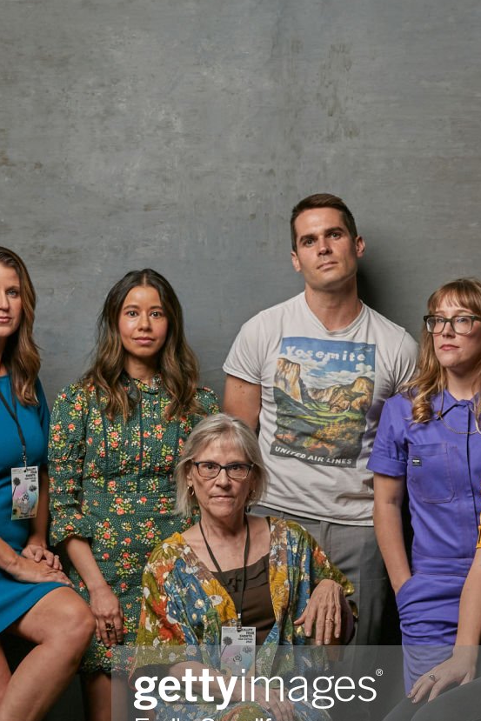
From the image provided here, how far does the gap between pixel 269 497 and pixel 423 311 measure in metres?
0.63

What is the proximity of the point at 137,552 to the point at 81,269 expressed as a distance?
2.54 feet

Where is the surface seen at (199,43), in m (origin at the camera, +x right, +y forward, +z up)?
(-0.10, 3.57, 0.81)

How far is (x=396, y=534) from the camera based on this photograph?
10.5 feet

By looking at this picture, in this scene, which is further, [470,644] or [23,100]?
[23,100]

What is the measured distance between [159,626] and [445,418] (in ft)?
2.62

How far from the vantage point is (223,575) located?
290cm

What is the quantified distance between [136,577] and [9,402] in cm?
52

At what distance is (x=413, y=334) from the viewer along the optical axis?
11.5 feet

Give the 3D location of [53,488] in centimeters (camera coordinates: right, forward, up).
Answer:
(-45, 331, -31)

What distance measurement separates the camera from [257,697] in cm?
270

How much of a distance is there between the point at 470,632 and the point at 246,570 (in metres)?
0.49

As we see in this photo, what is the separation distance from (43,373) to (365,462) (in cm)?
88

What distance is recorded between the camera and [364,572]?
3.29 m

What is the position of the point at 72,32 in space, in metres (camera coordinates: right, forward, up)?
(-0.43, 3.57, 0.84)

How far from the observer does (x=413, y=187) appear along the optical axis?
11.6ft

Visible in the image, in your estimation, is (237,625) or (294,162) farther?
(294,162)

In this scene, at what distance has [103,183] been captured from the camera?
11.7 feet

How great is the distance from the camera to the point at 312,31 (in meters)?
3.56

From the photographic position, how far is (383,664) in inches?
127
